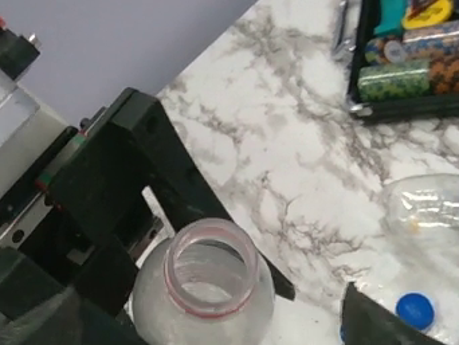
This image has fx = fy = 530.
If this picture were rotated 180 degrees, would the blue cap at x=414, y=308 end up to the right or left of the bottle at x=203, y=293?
left

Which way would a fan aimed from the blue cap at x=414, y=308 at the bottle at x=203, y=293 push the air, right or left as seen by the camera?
left

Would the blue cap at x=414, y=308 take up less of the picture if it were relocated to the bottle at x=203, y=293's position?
no

